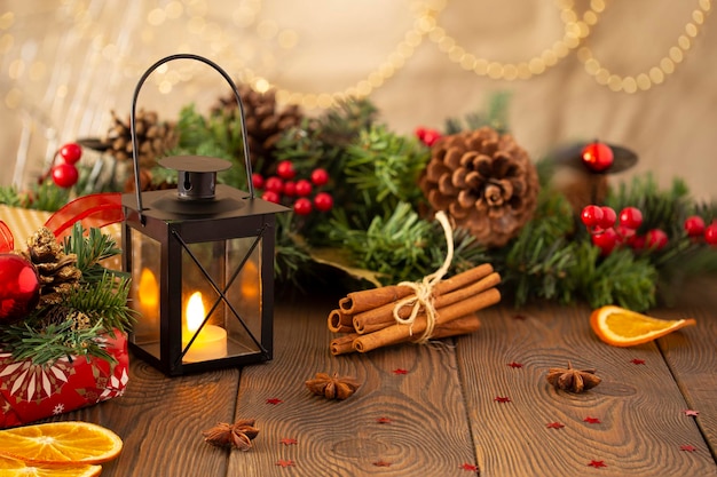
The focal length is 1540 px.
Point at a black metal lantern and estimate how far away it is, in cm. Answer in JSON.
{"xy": [198, 262], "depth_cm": 91.2}
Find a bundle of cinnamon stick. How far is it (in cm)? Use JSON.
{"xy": [383, 302], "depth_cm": 98.4}
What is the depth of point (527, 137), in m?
1.386
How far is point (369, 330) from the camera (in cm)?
97.0
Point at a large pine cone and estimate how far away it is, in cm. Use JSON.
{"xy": [482, 184], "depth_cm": 106.9}
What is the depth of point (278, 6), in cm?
135.8
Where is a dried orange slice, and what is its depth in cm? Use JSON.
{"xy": [631, 326], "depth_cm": 102.8}
